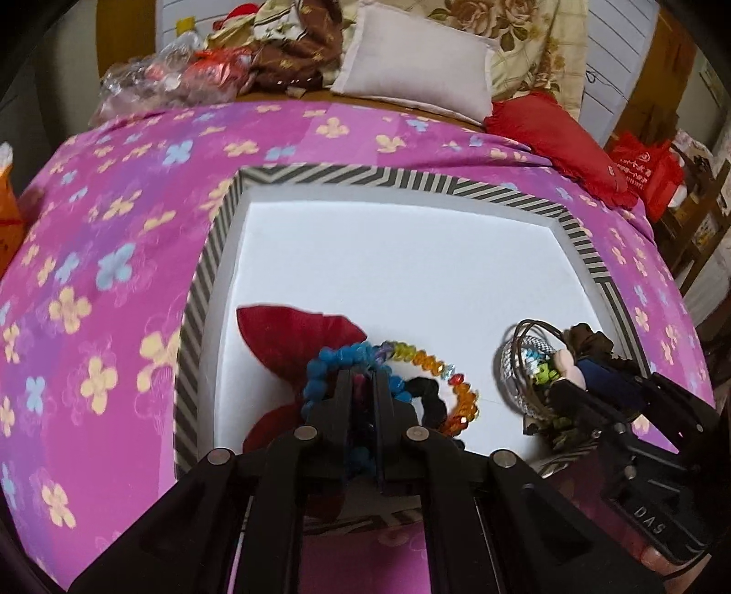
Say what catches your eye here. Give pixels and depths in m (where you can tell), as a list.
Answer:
- red scrunchie [291, 339]: 0.142 m
- blue bead bracelet [320, 370]
- orange bead bracelet [460, 392]
- black scrunchie [425, 392]: 0.141 m

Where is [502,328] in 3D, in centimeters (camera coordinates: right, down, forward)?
(9.7, 1.6, 18.3)

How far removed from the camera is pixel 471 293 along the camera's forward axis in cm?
19.5

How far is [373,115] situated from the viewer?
13.76 inches

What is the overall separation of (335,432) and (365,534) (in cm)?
8.0

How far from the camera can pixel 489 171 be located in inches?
12.48

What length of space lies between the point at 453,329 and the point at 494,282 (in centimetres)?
6.2

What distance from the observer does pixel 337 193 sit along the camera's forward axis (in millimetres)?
216

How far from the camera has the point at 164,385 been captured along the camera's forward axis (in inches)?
5.04

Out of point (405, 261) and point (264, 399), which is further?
point (405, 261)

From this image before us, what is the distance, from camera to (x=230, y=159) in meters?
0.254

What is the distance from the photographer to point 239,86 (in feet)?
1.503

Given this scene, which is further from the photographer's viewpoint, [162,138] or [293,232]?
[162,138]

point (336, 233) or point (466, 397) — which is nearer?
point (466, 397)

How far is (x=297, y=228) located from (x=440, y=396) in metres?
0.153

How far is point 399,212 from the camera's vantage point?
0.746ft

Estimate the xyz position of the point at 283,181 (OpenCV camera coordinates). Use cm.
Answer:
(-6.5, -9.9, 20.0)

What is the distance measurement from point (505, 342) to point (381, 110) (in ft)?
1.307
